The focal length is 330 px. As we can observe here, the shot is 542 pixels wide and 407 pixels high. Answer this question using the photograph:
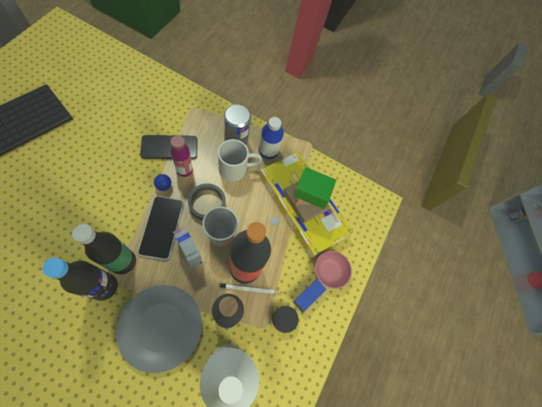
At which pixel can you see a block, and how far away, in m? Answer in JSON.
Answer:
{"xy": [315, 188], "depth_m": 0.727}

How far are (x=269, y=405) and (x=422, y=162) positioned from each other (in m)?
1.609

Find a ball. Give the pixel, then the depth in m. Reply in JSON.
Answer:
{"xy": [162, 182], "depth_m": 0.788}

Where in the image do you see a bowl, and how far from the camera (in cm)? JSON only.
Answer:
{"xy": [333, 269], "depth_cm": 80.2}

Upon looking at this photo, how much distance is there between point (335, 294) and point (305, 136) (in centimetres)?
120.2

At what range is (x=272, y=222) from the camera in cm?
82.8

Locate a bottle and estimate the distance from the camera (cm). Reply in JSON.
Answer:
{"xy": [271, 138], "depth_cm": 80.8}

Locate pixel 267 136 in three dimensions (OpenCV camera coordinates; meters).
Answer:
(-0.009, -0.165, 0.808)

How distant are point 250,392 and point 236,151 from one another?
0.565 m

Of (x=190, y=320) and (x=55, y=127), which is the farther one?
(x=55, y=127)

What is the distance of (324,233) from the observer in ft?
2.618

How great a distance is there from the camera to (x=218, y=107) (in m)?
0.939

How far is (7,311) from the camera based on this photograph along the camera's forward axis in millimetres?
682

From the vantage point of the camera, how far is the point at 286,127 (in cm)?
183.4

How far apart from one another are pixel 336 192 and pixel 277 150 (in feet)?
0.644

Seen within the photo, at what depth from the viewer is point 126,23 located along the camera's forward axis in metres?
1.930

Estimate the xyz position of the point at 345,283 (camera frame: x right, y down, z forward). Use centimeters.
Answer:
(17.7, 18.8, 77.2)

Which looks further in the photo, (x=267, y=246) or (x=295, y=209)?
(x=295, y=209)

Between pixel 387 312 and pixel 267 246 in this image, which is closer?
pixel 267 246

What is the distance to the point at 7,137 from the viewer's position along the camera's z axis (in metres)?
0.805

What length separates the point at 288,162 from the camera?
858 mm
